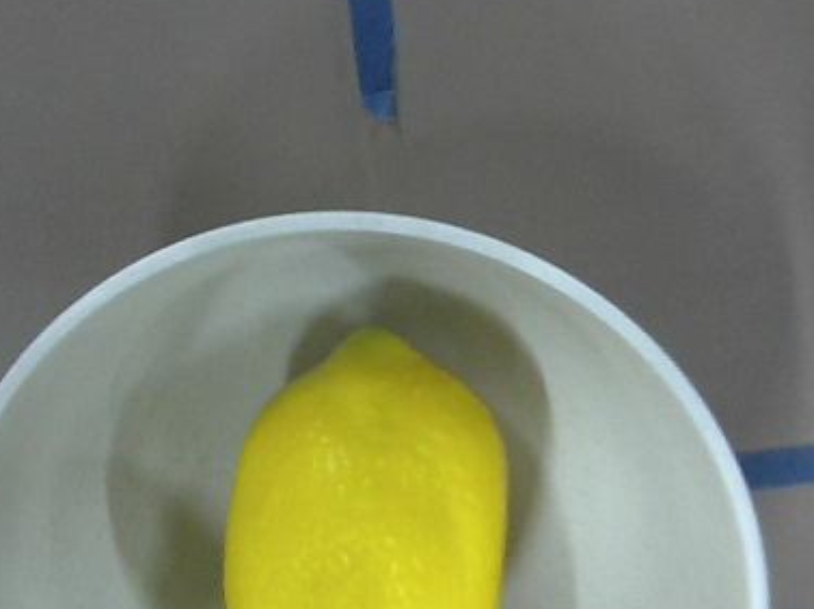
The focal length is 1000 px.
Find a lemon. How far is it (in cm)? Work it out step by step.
Location: (365, 573)
Opposite edges: (225, 533), (503, 568)
Size in pixels = √((503 - 225)² + (568 - 533)²) = 280 px
Physical size ≈ 5.7 cm
Distance = focal length · physical size / size in pixels = 1000 · 5.7 / 280 = 20.4 cm
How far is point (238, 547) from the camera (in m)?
0.203
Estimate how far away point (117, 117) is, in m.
0.240
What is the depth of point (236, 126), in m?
0.239
